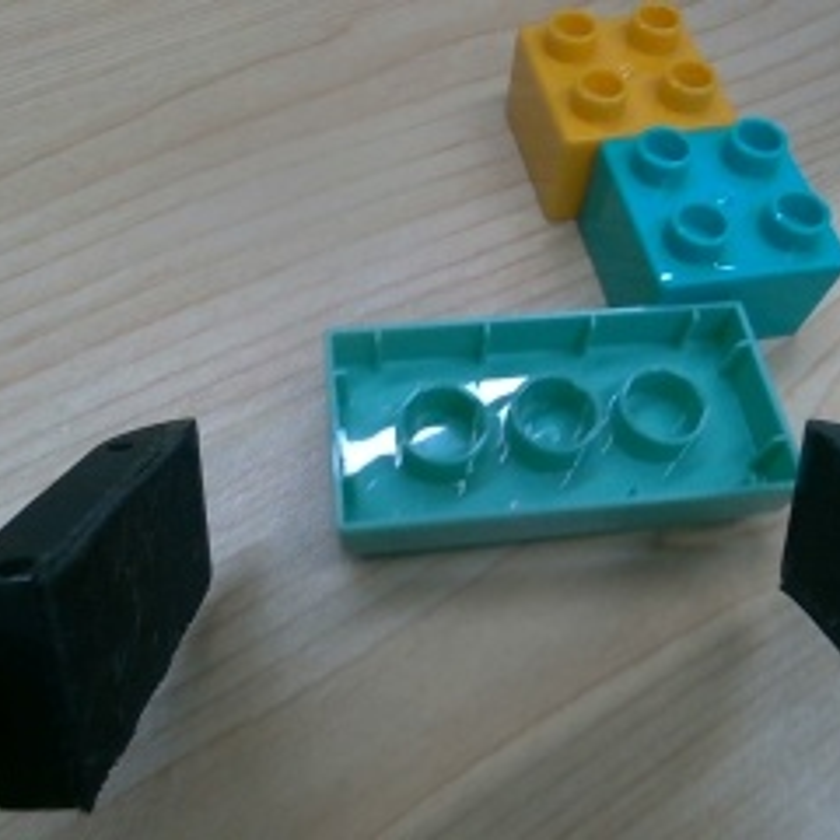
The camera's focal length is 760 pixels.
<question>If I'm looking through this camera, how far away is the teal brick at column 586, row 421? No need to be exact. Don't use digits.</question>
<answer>eleven centimetres</answer>
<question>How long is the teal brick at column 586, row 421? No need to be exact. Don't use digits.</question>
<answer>six centimetres</answer>
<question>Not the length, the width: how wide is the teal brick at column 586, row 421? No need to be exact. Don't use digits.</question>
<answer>three centimetres</answer>
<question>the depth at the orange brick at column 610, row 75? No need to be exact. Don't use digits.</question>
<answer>thirteen centimetres</answer>
